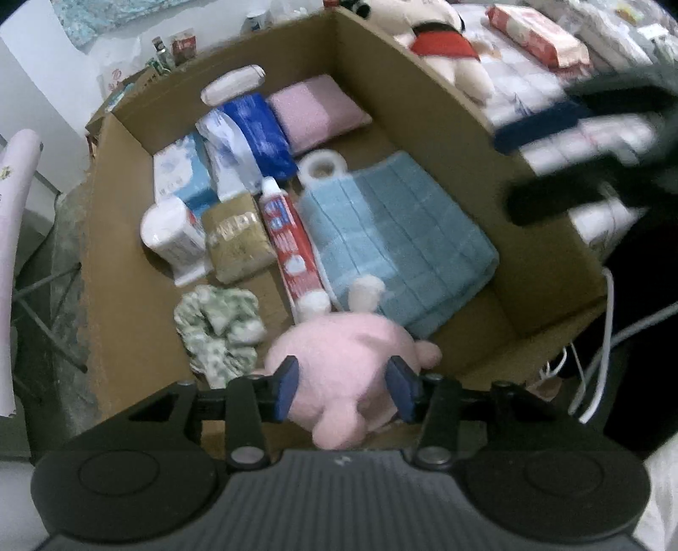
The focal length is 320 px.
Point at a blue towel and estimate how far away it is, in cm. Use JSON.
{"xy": [398, 237], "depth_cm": 23.8}
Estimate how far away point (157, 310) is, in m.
0.223
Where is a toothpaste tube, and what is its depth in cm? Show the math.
Pixel: (288, 237)
Edge pixels: (274, 247), (307, 236)
Size in the image = sqrt((307 - 274)**2 + (247 - 236)**2) = 35 px
Real size ~ 2.8 cm
Depth = focal length * real size / size in the image = 320 * 2.8 / 35 = 25.6 cm
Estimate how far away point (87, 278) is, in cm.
16.4
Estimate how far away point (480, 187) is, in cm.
19.6
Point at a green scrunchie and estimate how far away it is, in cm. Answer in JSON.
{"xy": [220, 326], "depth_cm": 22.5}
